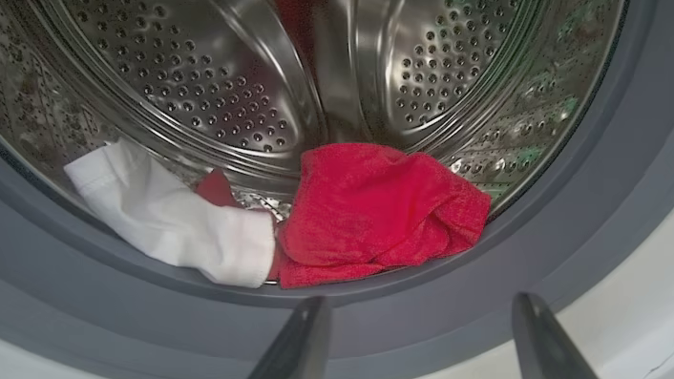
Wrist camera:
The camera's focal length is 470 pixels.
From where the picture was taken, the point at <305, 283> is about 27.3 centimetres away.
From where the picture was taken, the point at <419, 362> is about 23.3 centimetres away.
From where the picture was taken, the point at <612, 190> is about 18.8 centimetres away.
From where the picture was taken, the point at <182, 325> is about 23.7 centimetres away.
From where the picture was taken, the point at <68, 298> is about 21.4 centimetres away.
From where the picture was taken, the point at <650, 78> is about 17.5 centimetres away.
